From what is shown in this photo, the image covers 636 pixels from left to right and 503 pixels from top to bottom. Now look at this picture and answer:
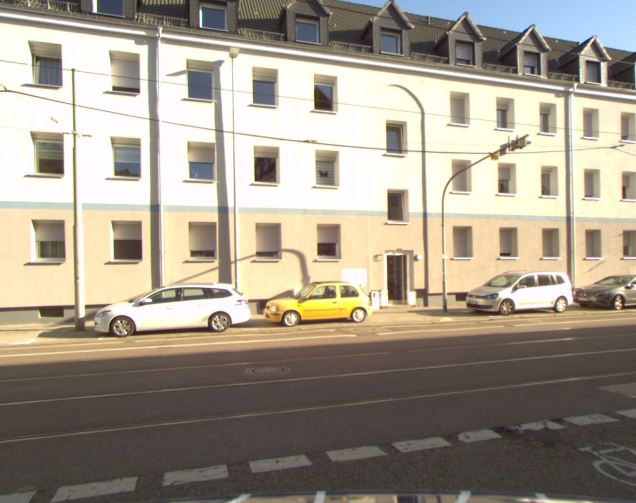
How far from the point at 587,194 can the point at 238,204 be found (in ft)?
57.6

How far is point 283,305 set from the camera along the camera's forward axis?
45.3ft

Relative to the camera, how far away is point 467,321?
47.7ft

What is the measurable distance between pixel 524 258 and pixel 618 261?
5963 mm

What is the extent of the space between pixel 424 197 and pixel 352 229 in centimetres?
380

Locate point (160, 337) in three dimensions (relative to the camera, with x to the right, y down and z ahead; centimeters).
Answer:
(-469, 259, 1262)

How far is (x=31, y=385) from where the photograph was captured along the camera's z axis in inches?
274

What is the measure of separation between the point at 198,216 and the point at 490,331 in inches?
433

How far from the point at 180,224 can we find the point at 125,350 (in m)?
6.62

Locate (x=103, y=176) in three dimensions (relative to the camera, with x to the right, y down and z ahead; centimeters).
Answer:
(-769, -261, 1556)

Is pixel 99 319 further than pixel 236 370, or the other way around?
pixel 99 319

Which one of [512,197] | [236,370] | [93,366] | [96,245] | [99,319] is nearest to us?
[236,370]

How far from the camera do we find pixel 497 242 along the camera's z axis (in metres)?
20.1

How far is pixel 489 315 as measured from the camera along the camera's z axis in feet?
51.7

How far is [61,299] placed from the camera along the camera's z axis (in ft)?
49.1

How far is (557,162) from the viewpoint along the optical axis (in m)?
21.4

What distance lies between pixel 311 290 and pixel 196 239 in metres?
5.35

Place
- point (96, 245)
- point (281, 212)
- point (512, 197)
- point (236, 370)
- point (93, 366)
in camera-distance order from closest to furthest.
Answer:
point (236, 370) < point (93, 366) < point (96, 245) < point (281, 212) < point (512, 197)

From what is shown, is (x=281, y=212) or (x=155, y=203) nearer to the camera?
(x=155, y=203)

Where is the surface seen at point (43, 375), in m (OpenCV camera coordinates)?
(-5.01, 2.28, 7.72)

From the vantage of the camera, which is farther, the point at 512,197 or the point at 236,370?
the point at 512,197

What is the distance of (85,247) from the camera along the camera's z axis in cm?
1524

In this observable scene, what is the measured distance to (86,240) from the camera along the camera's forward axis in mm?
15712
